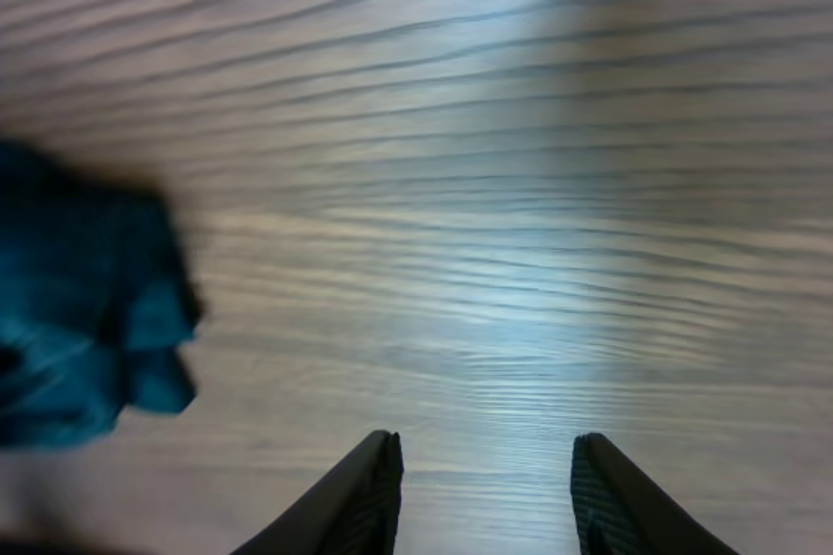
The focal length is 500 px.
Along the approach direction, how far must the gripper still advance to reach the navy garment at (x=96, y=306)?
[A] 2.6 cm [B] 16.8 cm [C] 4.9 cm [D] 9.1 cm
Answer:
D
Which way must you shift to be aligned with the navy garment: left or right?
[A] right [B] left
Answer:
B
